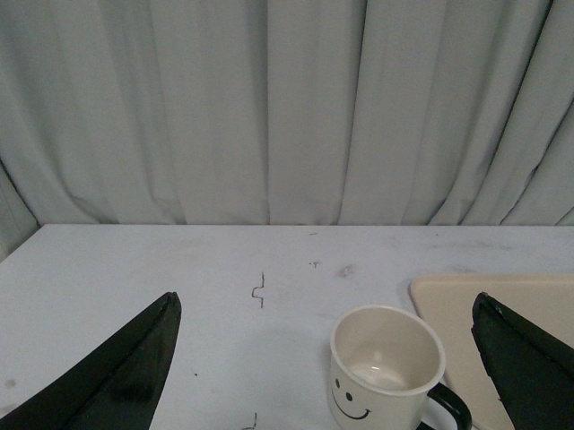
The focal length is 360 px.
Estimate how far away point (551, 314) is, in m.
0.45
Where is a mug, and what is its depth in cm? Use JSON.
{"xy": [386, 363], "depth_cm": 38.1}
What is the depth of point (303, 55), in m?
0.45
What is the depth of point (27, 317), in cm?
44.2
